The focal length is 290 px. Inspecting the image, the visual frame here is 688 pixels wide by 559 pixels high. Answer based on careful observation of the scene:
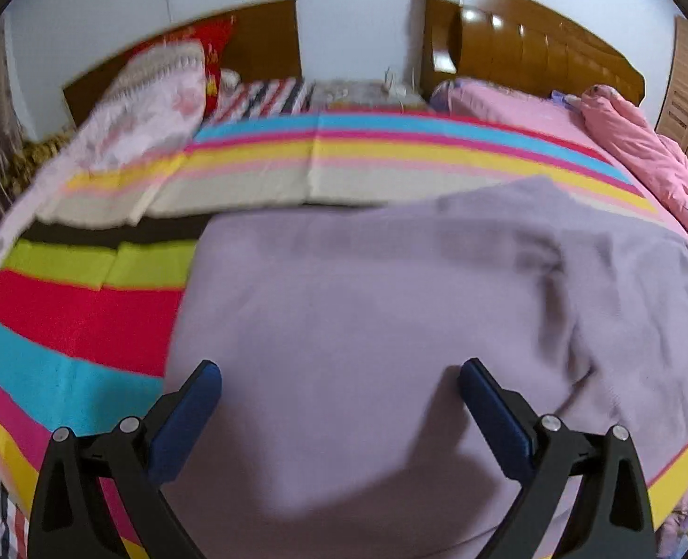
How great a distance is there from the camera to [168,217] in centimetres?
21.9

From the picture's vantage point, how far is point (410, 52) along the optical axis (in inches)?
42.29

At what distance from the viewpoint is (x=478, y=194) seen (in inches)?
7.78

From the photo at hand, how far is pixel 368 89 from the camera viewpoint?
3.574ft

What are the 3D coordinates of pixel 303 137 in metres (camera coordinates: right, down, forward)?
(-0.047, -0.166, 0.308)

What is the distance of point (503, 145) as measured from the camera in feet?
1.05

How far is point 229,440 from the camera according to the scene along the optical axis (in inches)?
3.49

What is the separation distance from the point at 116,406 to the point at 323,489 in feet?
0.40

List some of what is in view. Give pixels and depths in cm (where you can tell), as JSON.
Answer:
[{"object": "pink quilt", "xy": [648, 161]}, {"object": "striped sheet", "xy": [75, 322]}, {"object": "lilac knit pants", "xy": [390, 312], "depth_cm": 12.9}, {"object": "floral pillow", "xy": [155, 95], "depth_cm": 70.2}]

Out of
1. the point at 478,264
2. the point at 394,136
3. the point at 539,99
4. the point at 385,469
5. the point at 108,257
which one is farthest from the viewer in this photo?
the point at 539,99

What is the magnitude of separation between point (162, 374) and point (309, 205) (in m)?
0.16

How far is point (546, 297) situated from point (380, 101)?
1115 mm

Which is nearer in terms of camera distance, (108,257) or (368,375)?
(368,375)

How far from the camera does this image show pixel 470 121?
37.1 centimetres

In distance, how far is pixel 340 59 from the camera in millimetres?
1101

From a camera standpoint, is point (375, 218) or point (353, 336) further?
point (375, 218)

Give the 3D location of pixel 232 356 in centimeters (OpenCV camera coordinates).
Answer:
(-4.4, 3.0, 10.4)

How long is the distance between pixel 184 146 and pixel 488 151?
396 mm
